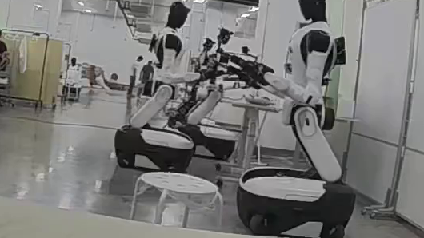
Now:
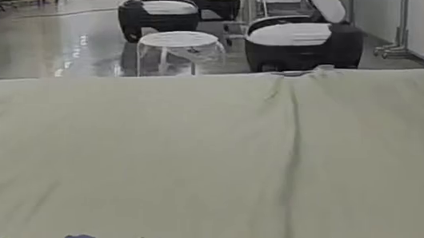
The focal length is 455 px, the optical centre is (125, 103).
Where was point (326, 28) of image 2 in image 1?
[320, 185]
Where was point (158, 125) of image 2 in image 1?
out of view
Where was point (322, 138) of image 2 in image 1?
out of view
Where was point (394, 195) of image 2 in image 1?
out of view
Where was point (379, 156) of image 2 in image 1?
out of view
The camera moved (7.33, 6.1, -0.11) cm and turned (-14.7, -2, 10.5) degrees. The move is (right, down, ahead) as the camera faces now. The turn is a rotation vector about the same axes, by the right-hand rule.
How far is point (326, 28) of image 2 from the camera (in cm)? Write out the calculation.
In image 1: (320, 185)
Lens distortion: too large to triangulate
Estimated depth ≈ 249.2 cm
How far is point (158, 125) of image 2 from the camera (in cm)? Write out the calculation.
In image 1: out of view, so can't triangulate
Estimated depth ≈ 81.7 cm
